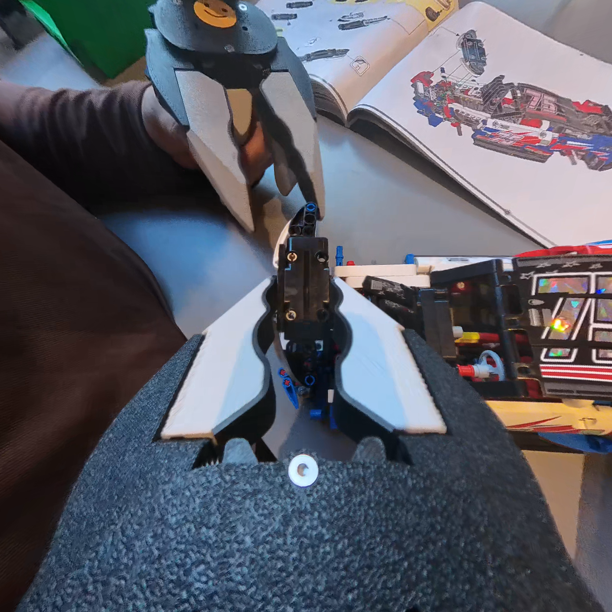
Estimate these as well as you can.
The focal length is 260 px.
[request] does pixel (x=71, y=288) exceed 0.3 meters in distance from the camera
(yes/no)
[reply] no
